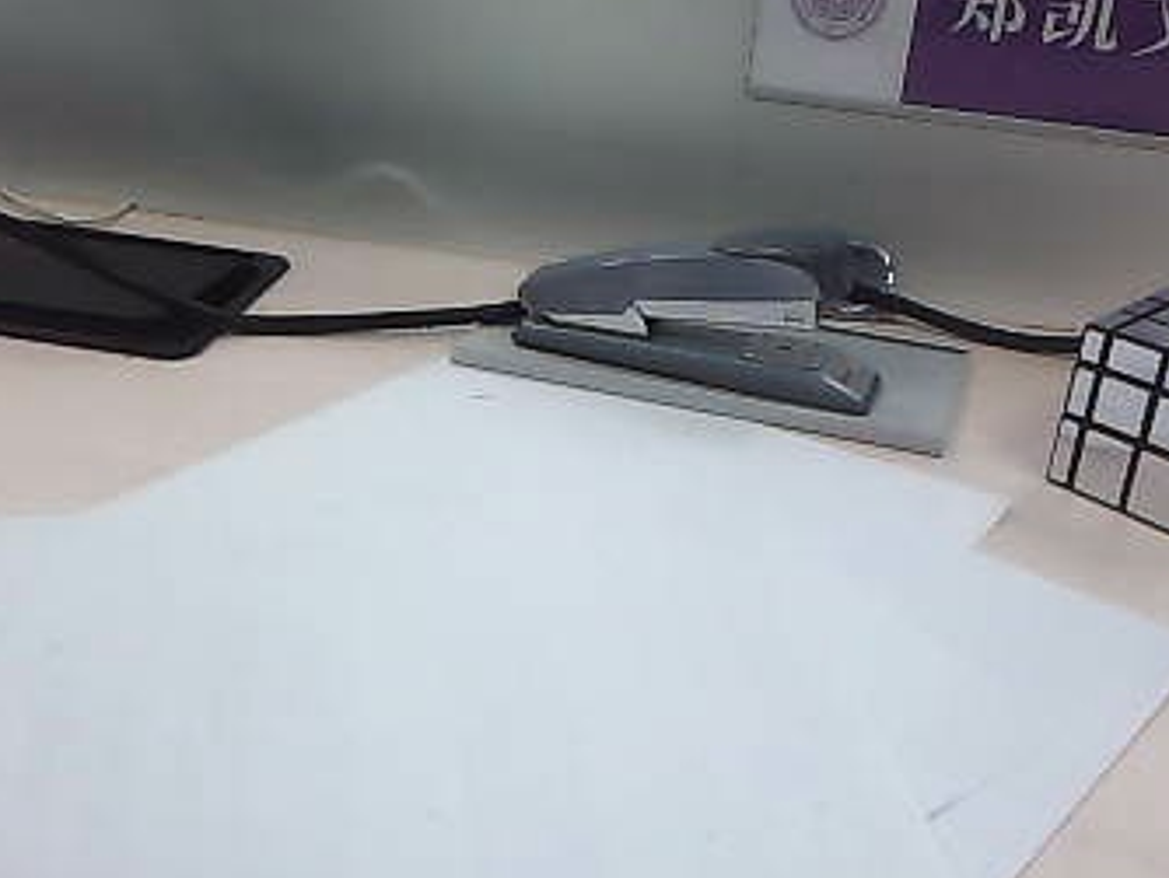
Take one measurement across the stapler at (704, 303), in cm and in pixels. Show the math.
True size ≈ 5.0 cm
Endpoints: (692, 381), (715, 243)
Size in the image = √((715 - 692)² + (381 - 243)²) = 140 px
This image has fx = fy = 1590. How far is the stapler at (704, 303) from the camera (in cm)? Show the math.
Distance from the camera = focal length × true size / size in the image = 1590 × 5.0 / 140 = 56.8 cm
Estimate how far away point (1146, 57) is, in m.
0.600
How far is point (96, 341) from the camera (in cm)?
58.5
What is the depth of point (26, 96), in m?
0.715
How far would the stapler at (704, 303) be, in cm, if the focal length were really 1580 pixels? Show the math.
Distance from the camera = focal length × true size / size in the image = 1580 × 5.0 / 140 = 56.4 cm
